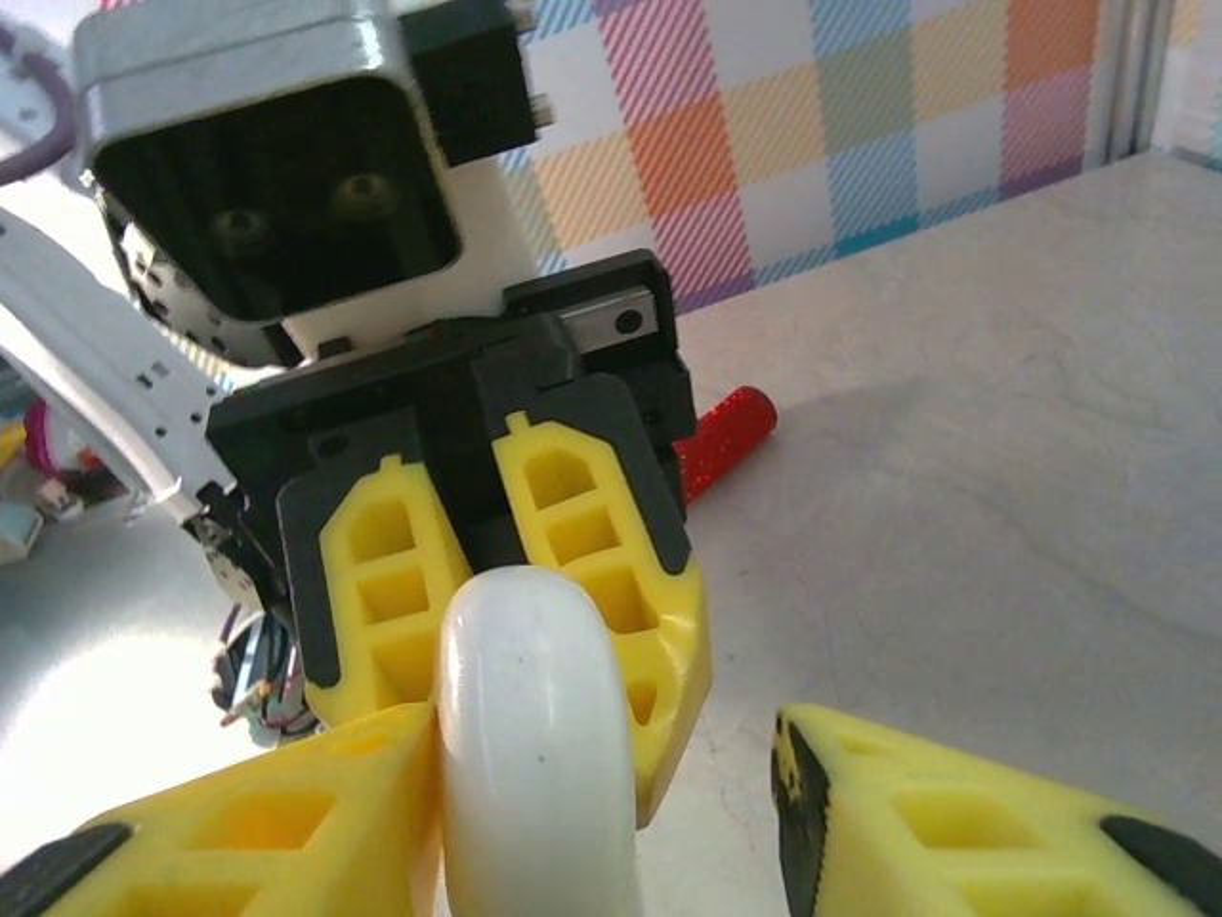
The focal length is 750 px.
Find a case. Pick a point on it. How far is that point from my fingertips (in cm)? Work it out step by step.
Where the fingertips would meet: pixel (614, 744), depth ≈ 9.3 cm
Case: pixel (537, 746), depth ≈ 7.5 cm
Forward = object depth − fingertip depth = 7.5 − 9.3 = -1.8 cm
Right of the fingertips ≈ -0.8 cm
Down from the fingertips ≈ -0.7 cm
Total distance = √(forward² + right² + down²) = √((-1.8)² + (-0.8)² + (-0.7)²) = 2.1 cm
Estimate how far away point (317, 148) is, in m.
0.10
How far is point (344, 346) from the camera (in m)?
0.15
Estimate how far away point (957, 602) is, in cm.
39.6
